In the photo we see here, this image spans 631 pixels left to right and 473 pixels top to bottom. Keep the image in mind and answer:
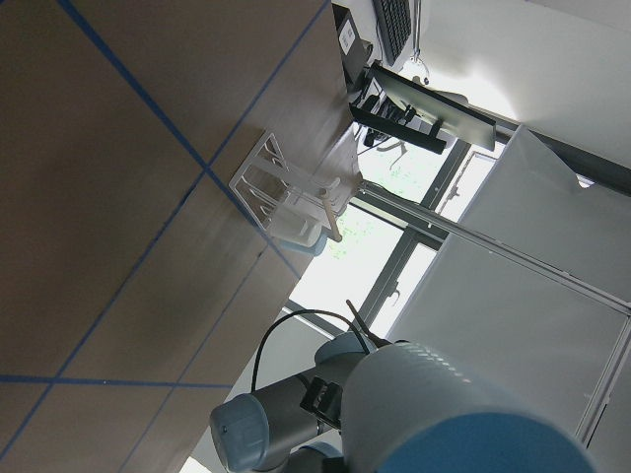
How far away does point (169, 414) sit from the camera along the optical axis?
3.554 feet

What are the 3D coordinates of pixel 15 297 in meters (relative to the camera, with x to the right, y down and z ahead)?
(-0.355, 0.069, 0.539)

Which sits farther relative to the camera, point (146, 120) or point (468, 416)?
point (146, 120)

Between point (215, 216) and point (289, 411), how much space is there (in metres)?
0.422

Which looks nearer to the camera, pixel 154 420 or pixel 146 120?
pixel 146 120

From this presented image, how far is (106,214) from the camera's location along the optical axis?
607 mm

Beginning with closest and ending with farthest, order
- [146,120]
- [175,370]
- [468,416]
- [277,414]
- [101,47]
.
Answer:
[468,416] → [101,47] → [277,414] → [146,120] → [175,370]

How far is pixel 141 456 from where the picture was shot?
41.74 inches

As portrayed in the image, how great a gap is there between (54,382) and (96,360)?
0.072 meters

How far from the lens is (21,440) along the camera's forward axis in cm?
66.9

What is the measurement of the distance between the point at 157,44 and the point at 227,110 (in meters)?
0.190

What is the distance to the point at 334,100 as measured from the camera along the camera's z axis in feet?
3.501

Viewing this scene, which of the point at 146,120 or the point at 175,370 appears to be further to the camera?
the point at 175,370

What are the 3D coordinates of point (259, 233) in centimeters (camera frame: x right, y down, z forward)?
(-12.9, -1.4, 105.1)

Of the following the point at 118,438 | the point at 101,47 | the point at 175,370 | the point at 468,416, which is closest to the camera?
the point at 468,416

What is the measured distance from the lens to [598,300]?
1.324 metres

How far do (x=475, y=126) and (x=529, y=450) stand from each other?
3.467 feet

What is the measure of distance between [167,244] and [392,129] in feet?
2.628

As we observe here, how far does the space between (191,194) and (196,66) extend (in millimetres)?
211

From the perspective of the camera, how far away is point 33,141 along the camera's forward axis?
0.467 meters

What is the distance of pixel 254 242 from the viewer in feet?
3.445

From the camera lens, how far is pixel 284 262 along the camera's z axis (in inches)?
50.59

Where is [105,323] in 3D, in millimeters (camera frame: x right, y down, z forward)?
(-327, 132, 714)
